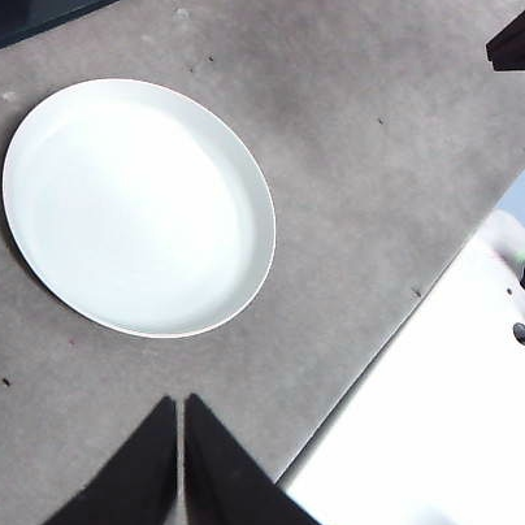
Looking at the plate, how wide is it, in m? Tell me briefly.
Looks like 0.187 metres.
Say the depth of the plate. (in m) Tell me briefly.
Maybe 0.399 metres.
